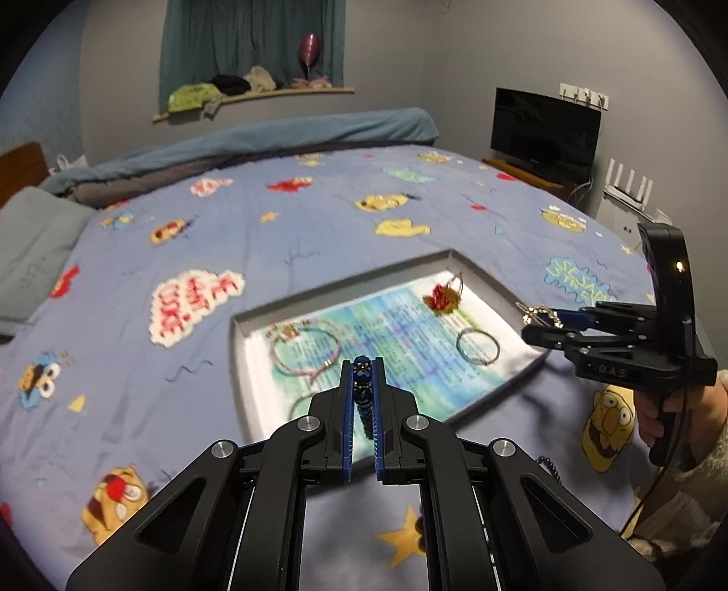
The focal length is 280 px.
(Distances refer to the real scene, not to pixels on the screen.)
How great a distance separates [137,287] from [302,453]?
46.5 centimetres

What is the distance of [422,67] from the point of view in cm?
190.2

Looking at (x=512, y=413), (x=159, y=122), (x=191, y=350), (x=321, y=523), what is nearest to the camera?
(x=321, y=523)

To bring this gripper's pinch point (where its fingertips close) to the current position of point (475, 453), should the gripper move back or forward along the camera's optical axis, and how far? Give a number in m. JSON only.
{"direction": "back", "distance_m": 0.063}

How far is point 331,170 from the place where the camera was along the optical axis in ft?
2.63

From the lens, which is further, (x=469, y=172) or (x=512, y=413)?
(x=469, y=172)

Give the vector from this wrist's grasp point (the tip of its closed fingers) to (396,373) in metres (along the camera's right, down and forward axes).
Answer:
(0.031, 0.035, 0.130)

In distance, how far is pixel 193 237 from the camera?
484 mm

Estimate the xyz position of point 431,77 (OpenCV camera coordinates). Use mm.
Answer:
(591, -1967, 1840)

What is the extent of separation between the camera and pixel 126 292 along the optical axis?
34.3 centimetres

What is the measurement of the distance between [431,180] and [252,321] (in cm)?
65.1

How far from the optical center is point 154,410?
0.21 m

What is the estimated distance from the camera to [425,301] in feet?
1.10

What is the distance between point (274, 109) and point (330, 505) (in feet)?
7.75

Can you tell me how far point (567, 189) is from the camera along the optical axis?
3.690 feet

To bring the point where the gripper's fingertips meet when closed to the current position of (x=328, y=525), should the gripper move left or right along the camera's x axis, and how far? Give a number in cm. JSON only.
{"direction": "left", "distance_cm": 2.5}

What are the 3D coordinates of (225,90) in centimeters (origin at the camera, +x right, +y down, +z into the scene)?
(-104.2, -158.5, 147.8)

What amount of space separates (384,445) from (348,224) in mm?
468

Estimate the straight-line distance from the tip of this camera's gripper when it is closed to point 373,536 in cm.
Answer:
13.5

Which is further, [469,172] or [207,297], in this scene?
[469,172]

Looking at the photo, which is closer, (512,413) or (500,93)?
(512,413)

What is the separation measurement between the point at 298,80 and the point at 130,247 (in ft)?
7.95

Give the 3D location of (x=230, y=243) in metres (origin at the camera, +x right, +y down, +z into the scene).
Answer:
(-0.242, -0.103, 0.459)

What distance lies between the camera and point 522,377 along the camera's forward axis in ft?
0.79

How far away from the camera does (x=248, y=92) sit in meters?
1.60

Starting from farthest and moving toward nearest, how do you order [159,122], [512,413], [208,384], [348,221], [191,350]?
[159,122] → [348,221] → [191,350] → [208,384] → [512,413]

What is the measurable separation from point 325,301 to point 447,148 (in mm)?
2236
